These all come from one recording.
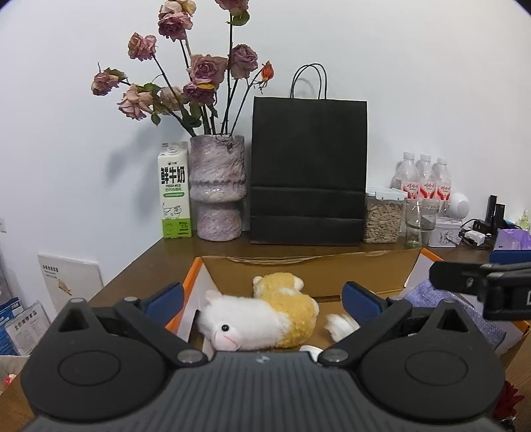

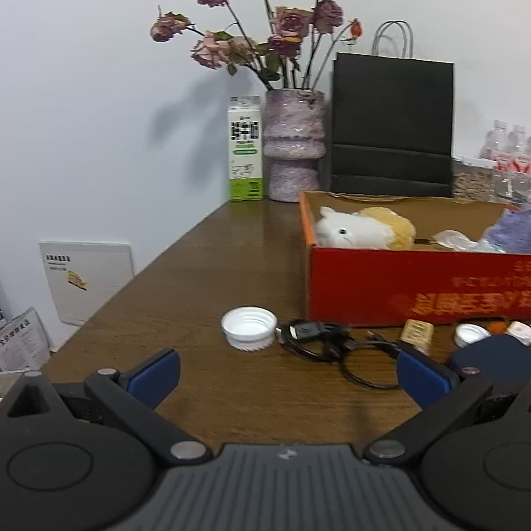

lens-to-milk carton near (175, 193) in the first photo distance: 0.561m
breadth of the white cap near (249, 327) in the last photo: 0.042m
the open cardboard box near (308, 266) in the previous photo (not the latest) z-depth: 0.319m
